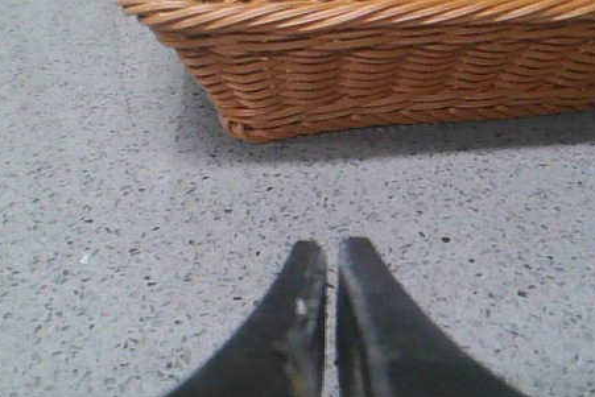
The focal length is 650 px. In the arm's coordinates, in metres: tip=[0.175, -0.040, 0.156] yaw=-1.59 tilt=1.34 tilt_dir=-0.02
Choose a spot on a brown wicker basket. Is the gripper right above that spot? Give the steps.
Brown wicker basket: at (421, 5)
Where the gripper would land: below the picture
Error right in the picture ≈ 0.030 m
Error up in the picture ≈ 0.116 m
Picture right, in the arm's axes = (cos(yaw), sin(yaw)) = (cos(-1.59), sin(-1.59)) = (-0.019, -1.000)
Picture up, in the arm's axes = (-sin(yaw), cos(yaw)) = (1.000, -0.019)
Move = error right × picture right + error up × picture up = 0.030 × (-0.019, -1.000) + 0.116 × (1.000, -0.019) = (0.115, -0.032) m
Goal = tip + move = (0.175, -0.040) + (0.115, -0.032) = (0.290, -0.072) m
Distance to move = √(0.115² + (-0.032)²) = 0.119 m
Lined up (within 0.02 m)? 0.119 ≥ 0.02, so no
